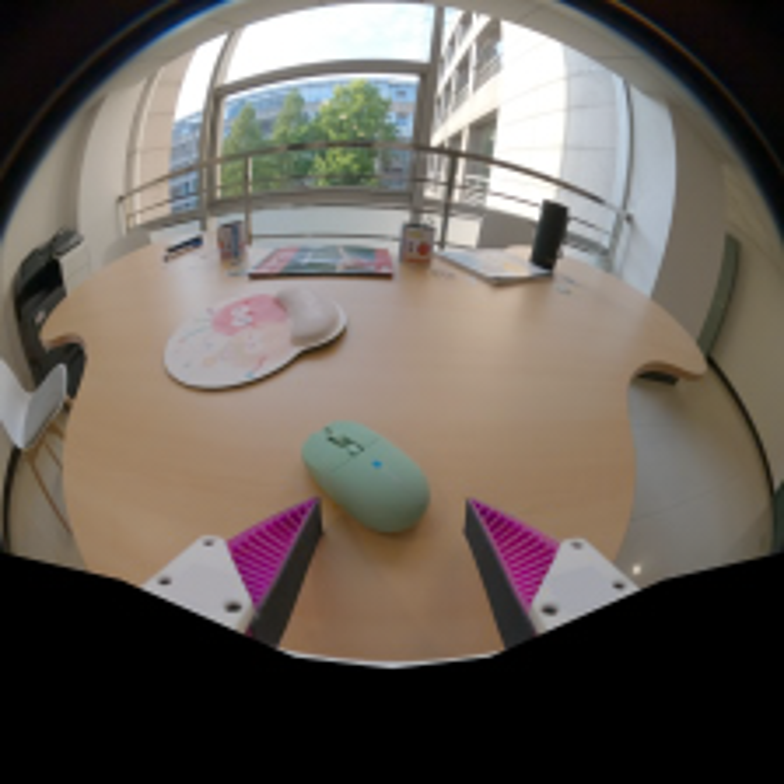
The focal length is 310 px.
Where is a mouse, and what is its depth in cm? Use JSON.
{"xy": [362, 470], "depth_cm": 19.3}
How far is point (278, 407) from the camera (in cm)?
27.0
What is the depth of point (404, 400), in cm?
29.3
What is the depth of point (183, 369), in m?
0.294
